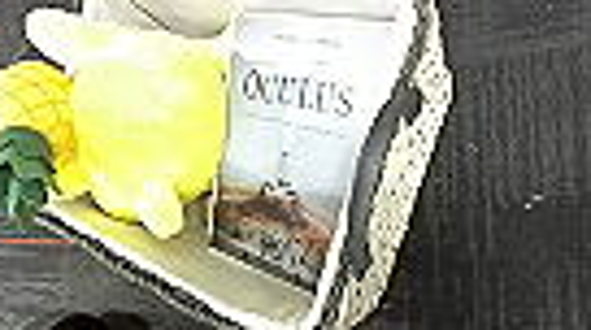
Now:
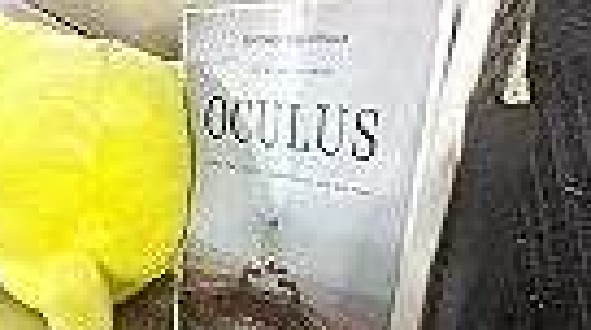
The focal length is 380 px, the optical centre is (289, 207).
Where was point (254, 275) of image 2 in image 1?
[269, 188]
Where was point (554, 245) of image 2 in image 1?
[457, 181]
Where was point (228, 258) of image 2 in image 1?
[253, 177]
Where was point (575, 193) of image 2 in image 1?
[474, 149]
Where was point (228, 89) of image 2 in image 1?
[262, 67]
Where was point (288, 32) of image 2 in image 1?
[304, 35]
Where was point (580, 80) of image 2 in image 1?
[485, 78]
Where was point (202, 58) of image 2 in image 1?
[244, 47]
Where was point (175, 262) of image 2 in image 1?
[213, 184]
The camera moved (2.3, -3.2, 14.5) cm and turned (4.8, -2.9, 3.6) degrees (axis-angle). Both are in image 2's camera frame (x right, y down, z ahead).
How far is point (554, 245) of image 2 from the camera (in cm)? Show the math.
Match in image 1: (457, 181)
Lens distortion: small
Corrected for the turn = (457, 181) rotated by (-4.8, 2.9, -3.6) degrees = (479, 201)
Shift in x = 479 - 554 = -75 px
Pixels from centre = 479 - 289 = 190 px
Depth = (focal length × move right - pixels from centre × move ahead) / shift = (380 × 2.3 - 190 × 14.5) / (-75) = (874 - 2755) / (-75) = -1881 / (-75) = 25.1 cm
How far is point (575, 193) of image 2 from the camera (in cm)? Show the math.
Match in image 1: (474, 149)
Lens distortion: small
Corrected for the turn = (474, 149) rotated by (-4.8, 2.9, -3.6) degrees = (493, 168)
Shift in x = 493 - 575 = -82 px
Pixels from centre = 493 - 289 = 204 px
Depth = (focal length × move right - pixels from centre × move ahead) / shift = (380 × 2.3 - 204 × 14.5) / (-82) = (874 - 2958) / (-82) = -2084 / (-82) = 25.4 cm
